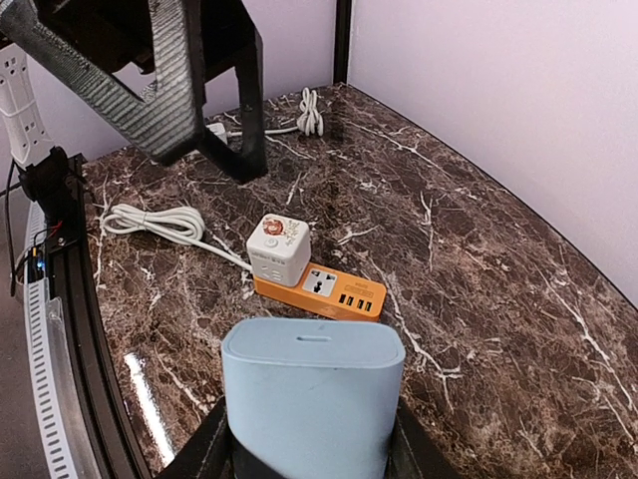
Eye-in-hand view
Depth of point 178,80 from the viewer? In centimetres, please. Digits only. 7.1
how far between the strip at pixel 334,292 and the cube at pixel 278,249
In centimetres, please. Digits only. 8.7
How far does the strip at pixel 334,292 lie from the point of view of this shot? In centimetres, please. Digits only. 39.2
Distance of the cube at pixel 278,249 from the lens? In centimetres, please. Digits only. 35.7
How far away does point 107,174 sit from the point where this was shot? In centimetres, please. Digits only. 59.9
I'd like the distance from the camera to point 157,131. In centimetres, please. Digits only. 7.5
